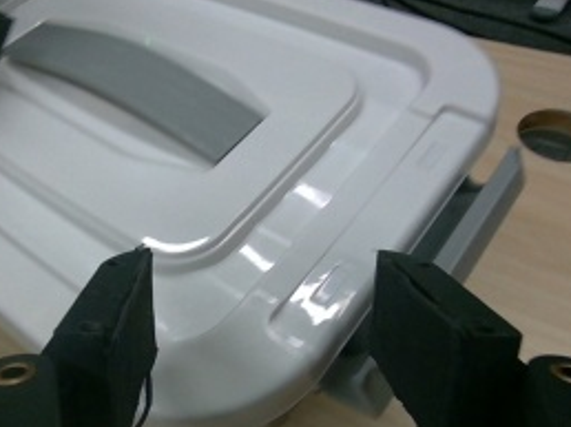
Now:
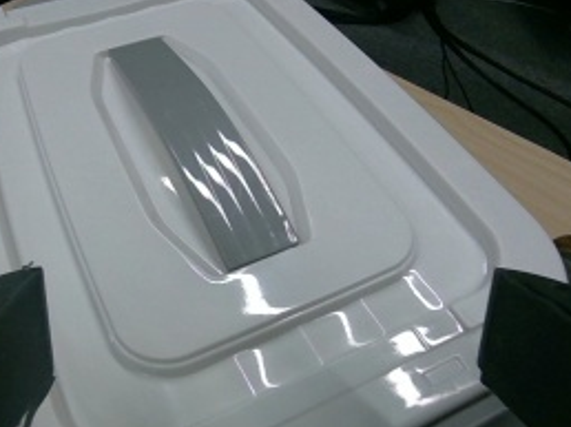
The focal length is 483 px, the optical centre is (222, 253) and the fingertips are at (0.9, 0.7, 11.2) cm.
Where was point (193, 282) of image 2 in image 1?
[194, 180]
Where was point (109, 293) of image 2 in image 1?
[123, 222]
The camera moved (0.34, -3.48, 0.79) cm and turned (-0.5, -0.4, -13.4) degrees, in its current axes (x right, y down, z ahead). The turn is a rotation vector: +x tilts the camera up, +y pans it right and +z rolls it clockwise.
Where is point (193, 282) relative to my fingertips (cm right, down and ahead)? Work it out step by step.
In image 1: (194, 180)
Lens distortion: small
With the camera's turn undone = (194, 180) rotated by (0.5, 0.4, 13.4) degrees = (216, 172)
Shift in y = 172 - 282 = -110 px
Pixels from centre = 172 - 253 = -81 px
Depth = (focal length × move down - pixels from centre × move ahead) / shift = (483 × (-3.48) - (-81) × 0.79) / (-110) = (-1680.84 - (-63.99)) / (-110) = -1616.85 / (-110) = 14.7 cm
Right of the camera = (x - centre x) × depth / focal length = (193 - 222) × 14.7 / 483 = -0.9 cm
Down from the camera = (y - centre y) × depth / focal length = (282 - 253) × 14.7 / 483 = 0.9 cm
From the fingertips = (right, down, depth) - fingertips = (-0.9, 0.9, 14.7) - (0.9, 0.7, 11.2) = (-1.8, 0.2, 3.5) cm
Would the fingertips close on that exact spot? no
